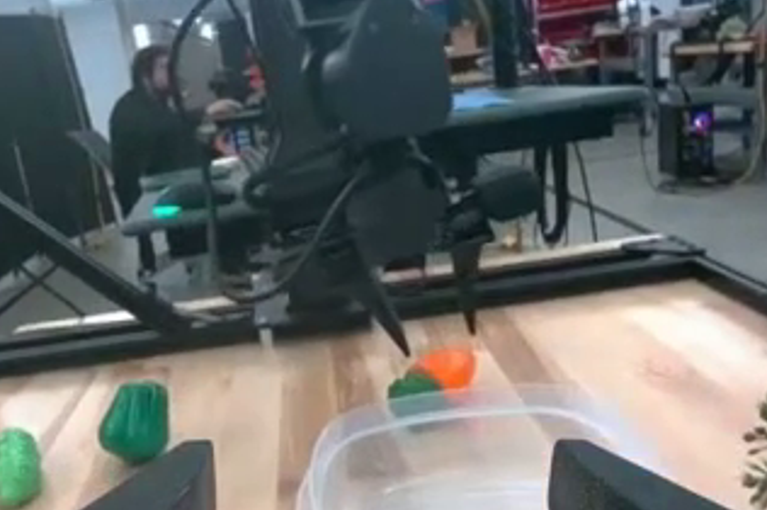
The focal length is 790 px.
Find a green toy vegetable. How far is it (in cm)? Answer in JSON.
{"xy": [132, 431], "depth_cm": 54.0}
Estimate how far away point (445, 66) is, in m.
0.427
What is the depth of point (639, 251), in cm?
80.8
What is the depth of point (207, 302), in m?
0.829
